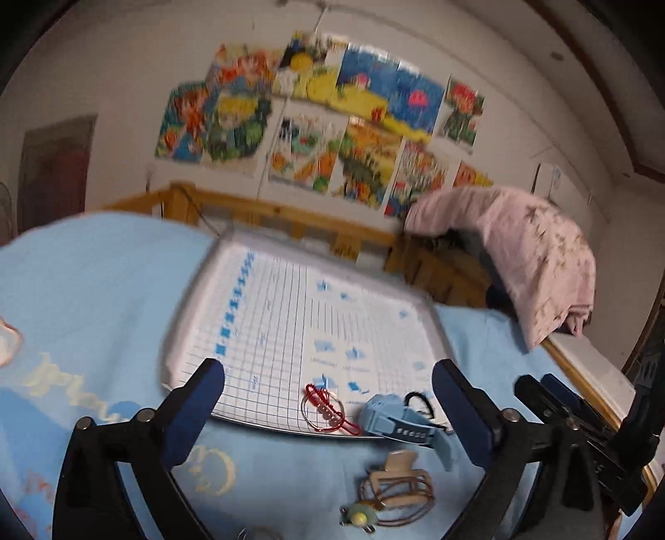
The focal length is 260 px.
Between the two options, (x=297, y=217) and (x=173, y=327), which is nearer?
(x=173, y=327)

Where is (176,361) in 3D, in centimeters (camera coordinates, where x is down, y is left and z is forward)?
(6.4, 13.6, 19.5)

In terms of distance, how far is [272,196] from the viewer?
1.032 metres

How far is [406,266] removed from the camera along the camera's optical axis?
116.2 cm

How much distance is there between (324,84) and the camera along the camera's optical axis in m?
0.831

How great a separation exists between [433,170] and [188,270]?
3.853 feet

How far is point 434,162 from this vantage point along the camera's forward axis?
1.045m

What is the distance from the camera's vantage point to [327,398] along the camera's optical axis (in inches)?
9.57

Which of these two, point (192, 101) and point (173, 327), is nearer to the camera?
point (173, 327)

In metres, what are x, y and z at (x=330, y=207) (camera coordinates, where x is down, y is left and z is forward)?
(-0.363, -0.007, 1.091)

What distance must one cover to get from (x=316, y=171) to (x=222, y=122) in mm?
476

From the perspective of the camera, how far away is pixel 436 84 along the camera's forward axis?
856 millimetres

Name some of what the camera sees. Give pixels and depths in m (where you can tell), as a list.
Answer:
- tray (195, 316): 0.239 m
- wire bracelet (341, 416)
- blue watch (395, 418): 0.203 m

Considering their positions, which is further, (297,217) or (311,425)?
(297,217)

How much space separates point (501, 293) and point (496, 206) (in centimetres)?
24.5

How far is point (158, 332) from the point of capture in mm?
200

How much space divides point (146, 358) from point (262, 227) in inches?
36.56

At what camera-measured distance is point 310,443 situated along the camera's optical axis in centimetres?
19.9
